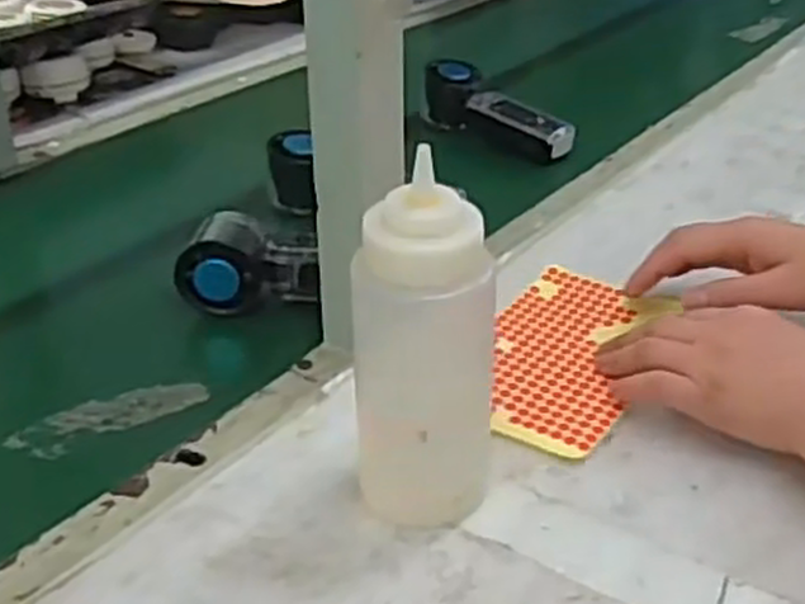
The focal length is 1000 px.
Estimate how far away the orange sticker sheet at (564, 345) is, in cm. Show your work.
Edges: (599, 280), (536, 448)
Physical size ≈ 11.5 cm
Apparent size = √((599 - 536)² + (448 - 280)²) = 179 px
Distance = focal length × physical size / apparent size = 1000 × 11.5 / 179 = 64.2 cm
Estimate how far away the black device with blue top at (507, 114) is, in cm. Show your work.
Edges: (425, 84), (575, 139)
Physical size ≈ 15.5 cm
Apparent size = √((575 - 425)² + (139 - 84)²) = 160 px
Distance = focal length × physical size / apparent size = 1000 × 15.5 / 160 = 96.9 cm
